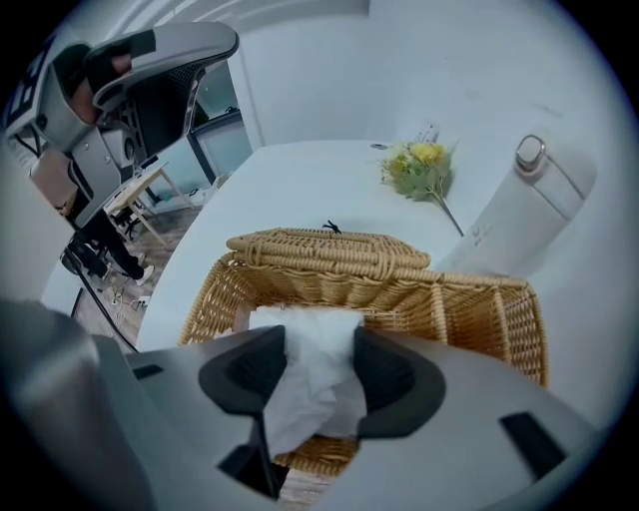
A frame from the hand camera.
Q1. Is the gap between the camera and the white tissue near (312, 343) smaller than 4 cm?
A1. no

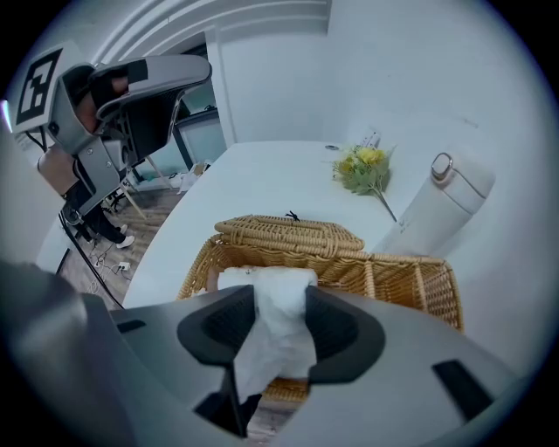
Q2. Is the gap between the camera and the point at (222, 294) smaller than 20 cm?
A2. yes

